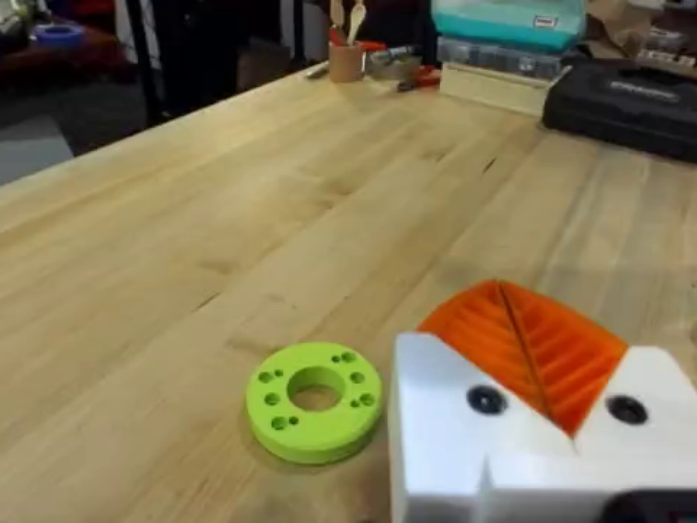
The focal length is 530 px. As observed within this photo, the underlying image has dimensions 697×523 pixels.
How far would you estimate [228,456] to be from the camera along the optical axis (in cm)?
31.8

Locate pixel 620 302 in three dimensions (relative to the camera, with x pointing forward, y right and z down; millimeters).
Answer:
(439, 231, 35)

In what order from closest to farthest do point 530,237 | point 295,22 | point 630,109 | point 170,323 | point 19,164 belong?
point 170,323
point 530,237
point 630,109
point 19,164
point 295,22

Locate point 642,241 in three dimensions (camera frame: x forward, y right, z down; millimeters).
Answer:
(512, 292, -19)

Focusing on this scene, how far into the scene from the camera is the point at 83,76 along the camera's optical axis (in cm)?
275.6

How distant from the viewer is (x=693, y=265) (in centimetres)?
48.7

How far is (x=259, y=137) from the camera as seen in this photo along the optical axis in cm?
67.3

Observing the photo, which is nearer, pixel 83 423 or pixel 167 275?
pixel 83 423

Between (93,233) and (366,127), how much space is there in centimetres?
36.8

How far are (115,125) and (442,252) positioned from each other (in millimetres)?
2265

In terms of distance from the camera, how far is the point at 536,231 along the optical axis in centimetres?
51.9

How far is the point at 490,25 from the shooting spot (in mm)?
753

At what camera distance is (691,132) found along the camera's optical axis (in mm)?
648

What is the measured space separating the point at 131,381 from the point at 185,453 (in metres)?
0.07

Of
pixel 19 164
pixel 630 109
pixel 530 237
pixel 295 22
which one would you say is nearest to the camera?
pixel 530 237

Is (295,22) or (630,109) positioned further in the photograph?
(295,22)

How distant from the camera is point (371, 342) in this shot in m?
0.39

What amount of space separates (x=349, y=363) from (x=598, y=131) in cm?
53.4

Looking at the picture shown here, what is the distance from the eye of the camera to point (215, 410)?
0.34m

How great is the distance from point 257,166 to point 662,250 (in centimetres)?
43.6

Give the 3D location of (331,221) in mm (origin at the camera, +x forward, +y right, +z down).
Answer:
(525, -16, -40)

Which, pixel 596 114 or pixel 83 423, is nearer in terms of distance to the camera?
pixel 83 423

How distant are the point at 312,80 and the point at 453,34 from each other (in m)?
0.23
